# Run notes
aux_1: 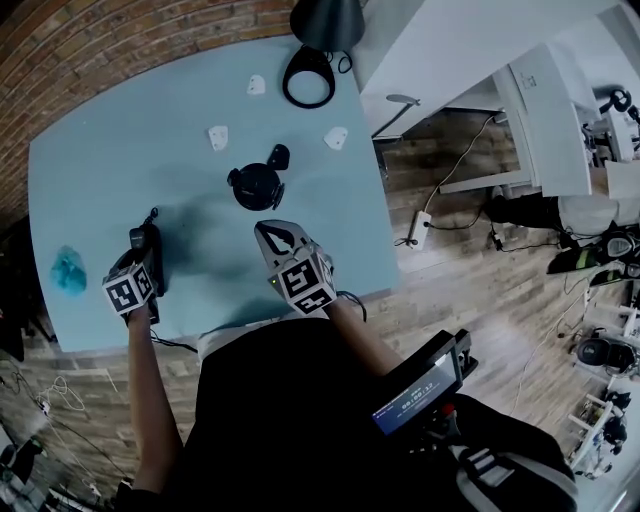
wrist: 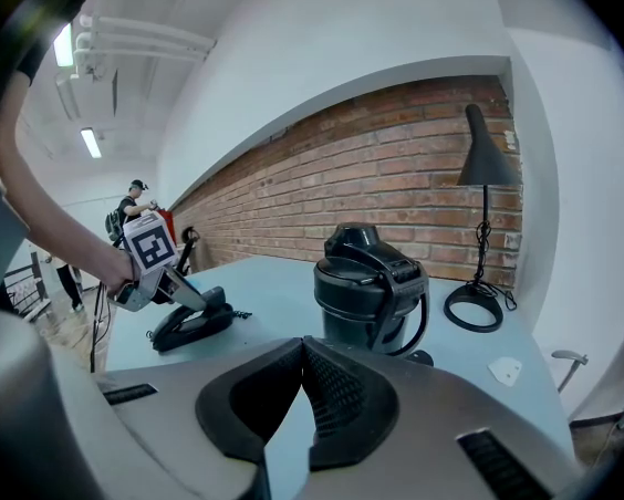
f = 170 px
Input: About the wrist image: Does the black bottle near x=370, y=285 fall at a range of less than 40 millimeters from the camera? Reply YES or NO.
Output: NO
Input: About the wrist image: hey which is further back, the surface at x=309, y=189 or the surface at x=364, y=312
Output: The surface at x=309, y=189
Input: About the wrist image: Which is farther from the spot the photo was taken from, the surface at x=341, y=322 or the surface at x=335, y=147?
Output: The surface at x=335, y=147
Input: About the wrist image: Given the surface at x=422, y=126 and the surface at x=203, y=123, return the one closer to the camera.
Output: The surface at x=422, y=126
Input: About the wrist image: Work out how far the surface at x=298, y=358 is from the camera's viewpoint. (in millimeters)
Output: 93 millimeters
